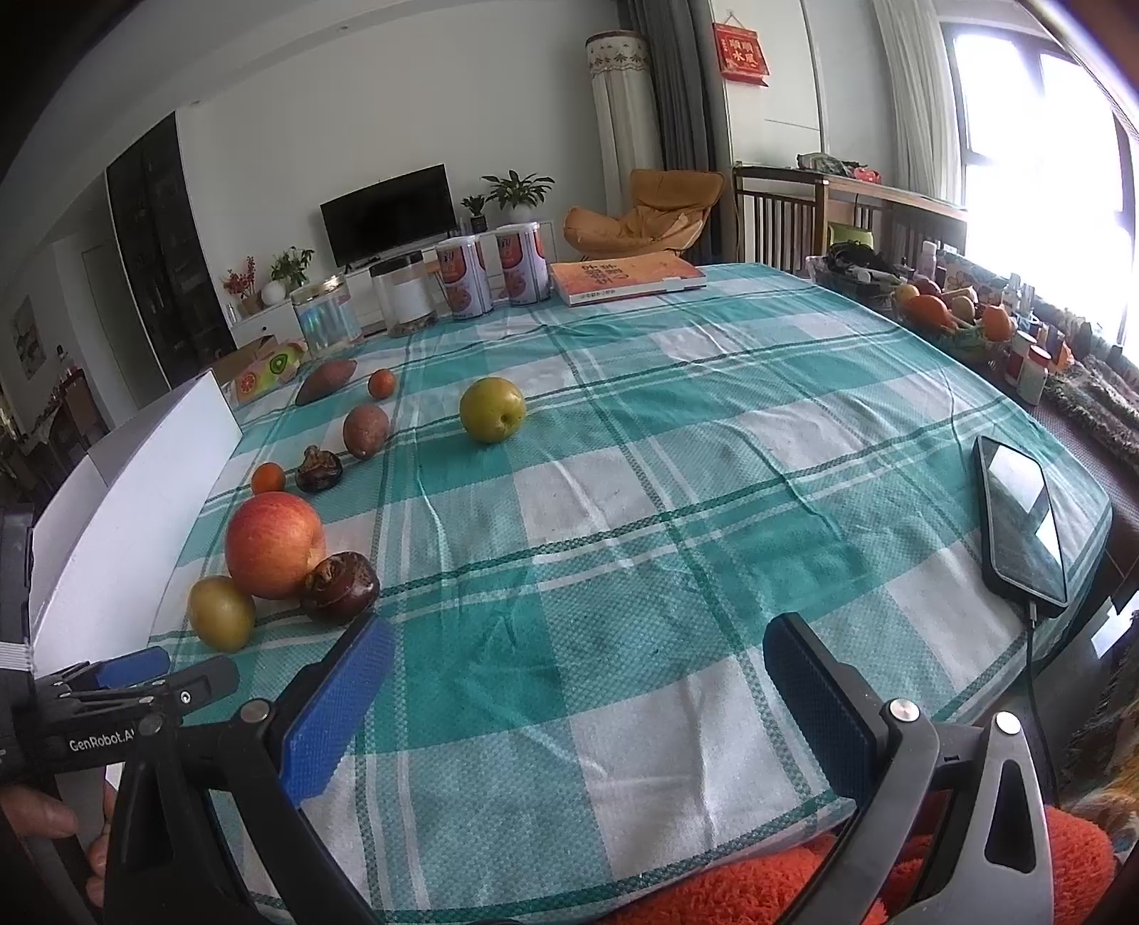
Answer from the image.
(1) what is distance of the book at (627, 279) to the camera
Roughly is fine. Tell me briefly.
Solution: Close to 551 millimeters.
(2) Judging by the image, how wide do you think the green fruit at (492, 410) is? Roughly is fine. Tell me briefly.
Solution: Maybe 50 millimeters.
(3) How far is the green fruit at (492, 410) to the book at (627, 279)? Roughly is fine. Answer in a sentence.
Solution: They're about 364 millimeters apart.
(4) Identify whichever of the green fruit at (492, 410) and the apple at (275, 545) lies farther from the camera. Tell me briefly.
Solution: The green fruit, I'd say.
